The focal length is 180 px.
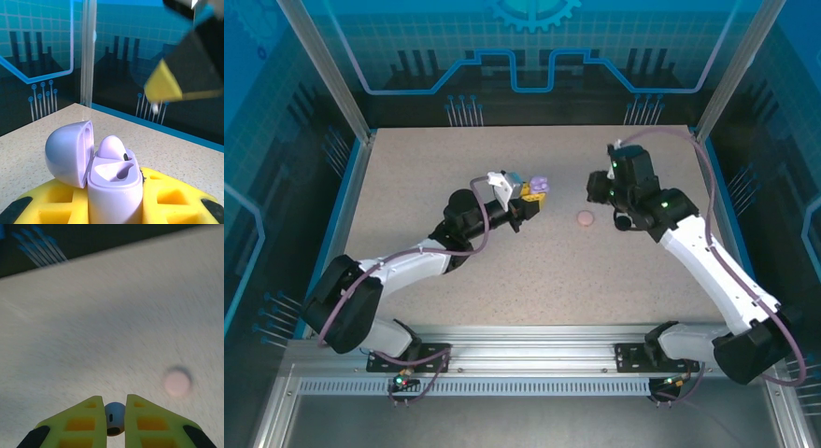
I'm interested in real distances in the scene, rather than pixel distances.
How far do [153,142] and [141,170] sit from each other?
1.741 feet

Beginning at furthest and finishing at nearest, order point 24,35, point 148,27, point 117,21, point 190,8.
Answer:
point 117,21
point 148,27
point 24,35
point 190,8

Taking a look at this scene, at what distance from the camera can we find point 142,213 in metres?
0.060

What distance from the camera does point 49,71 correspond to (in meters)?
0.646

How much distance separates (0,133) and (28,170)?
19.1cm

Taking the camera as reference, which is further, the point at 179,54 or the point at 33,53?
the point at 33,53

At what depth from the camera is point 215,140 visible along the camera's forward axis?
2.080 ft

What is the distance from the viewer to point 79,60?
76.3 cm

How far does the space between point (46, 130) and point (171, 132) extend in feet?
1.466

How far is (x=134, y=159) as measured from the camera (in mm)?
79

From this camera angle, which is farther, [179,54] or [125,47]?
[125,47]

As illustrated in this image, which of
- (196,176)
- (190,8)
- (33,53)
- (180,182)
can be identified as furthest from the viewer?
(33,53)

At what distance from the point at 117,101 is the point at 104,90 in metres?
0.078

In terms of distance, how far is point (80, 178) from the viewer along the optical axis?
0.060 m

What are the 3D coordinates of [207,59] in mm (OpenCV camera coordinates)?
(78, -43, 147)

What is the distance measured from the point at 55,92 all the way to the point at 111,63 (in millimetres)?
254

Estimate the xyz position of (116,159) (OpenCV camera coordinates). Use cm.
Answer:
(0.2, 2.0, 7.6)

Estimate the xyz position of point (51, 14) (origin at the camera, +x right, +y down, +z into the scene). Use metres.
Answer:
(-0.196, -0.315, 0.585)

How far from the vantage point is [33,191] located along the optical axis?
65 millimetres

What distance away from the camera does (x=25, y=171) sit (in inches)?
17.11

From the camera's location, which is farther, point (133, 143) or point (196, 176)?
point (133, 143)

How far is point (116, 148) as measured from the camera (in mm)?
78

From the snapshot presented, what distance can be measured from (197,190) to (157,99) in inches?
4.76
